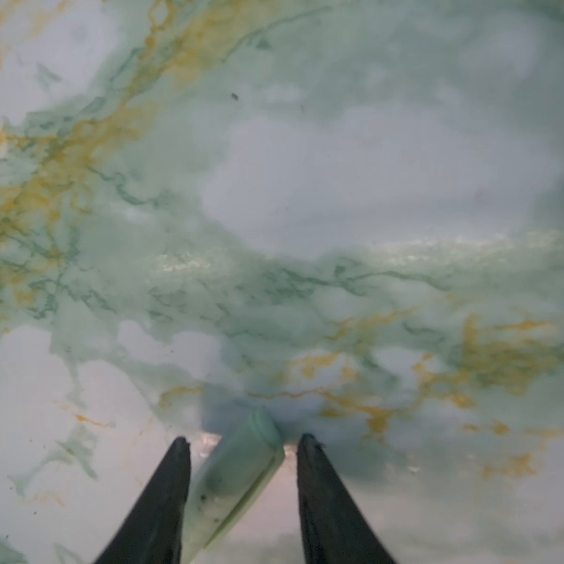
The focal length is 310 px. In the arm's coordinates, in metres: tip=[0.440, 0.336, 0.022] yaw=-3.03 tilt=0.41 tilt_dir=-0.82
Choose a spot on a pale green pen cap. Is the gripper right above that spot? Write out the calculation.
Pale green pen cap: at (235, 479)
Where the gripper would land: (239, 453)
Offset right in the picture ≈ -0.001 m
Offset up in the picture ≈ -0.005 m
Picture right, in the arm's axes = (cos(yaw), sin(yaw)) = (cos(-3.03), sin(-3.03)) = (-0.994, -0.111)
Picture up, in the arm's axes = (-sin(yaw), cos(yaw)) = (0.111, -0.994)
Move = offset right * picture right + offset up * picture up = -0.001 * (-0.994, -0.111) + (-0.005) * (0.111, -0.994) = (0.000, 0.005) m
Goal = tip + move = (0.440, 0.336) + (0.000, 0.005) = (0.440, 0.341) m
Distance to move = sqrt(0.000^2 + 0.005^2) = 0.005 m
Lined up (within 0.02 m)? 0.005 < 0.02, so yes
